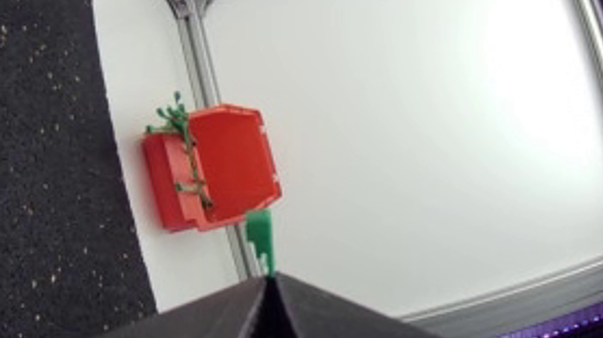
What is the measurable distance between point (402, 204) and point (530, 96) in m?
0.31

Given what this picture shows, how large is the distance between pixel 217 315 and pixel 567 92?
925 millimetres

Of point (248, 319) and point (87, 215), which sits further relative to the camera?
point (87, 215)

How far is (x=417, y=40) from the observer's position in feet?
2.83

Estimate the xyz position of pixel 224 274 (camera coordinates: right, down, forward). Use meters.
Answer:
(-0.127, 0.177, 0.805)

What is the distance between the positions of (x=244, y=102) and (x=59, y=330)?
622 mm

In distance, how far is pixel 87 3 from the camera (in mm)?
513

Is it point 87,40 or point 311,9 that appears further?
point 311,9

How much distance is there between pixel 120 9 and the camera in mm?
642

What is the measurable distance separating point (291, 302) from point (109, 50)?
577mm

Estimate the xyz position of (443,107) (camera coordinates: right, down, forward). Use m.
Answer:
(0.258, -0.110, 0.860)

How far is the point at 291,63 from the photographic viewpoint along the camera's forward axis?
89.5 centimetres

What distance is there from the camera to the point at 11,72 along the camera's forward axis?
35.7cm

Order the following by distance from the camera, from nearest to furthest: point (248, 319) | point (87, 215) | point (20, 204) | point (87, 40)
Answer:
1. point (248, 319)
2. point (20, 204)
3. point (87, 215)
4. point (87, 40)

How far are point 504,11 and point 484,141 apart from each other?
249 millimetres

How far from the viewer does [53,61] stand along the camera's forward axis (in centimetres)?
42.3

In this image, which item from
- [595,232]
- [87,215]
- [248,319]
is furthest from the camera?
[595,232]

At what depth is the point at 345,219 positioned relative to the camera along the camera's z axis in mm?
890

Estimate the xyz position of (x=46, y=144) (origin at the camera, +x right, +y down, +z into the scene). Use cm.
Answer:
(-22.2, -2.1, 39.0)

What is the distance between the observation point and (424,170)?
0.87m

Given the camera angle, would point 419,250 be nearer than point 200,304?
No

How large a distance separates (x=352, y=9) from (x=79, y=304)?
0.70 meters

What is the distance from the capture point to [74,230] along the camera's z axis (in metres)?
0.40
